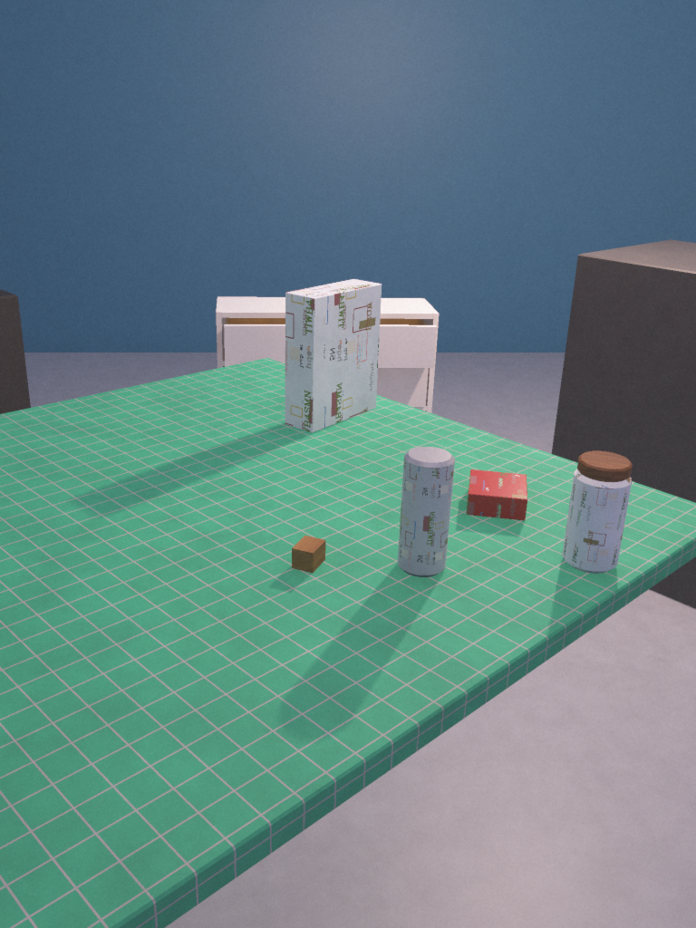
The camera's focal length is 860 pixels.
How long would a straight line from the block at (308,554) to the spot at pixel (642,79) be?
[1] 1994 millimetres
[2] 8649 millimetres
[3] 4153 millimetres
3
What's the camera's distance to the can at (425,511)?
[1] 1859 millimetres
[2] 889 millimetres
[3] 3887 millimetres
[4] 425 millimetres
2
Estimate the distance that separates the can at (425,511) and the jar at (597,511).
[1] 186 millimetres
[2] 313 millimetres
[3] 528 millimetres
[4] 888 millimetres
1
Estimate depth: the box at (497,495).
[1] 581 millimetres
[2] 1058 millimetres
2
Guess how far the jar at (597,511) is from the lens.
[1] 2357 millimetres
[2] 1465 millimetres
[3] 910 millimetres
3
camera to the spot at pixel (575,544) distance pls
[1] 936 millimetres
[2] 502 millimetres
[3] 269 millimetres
1
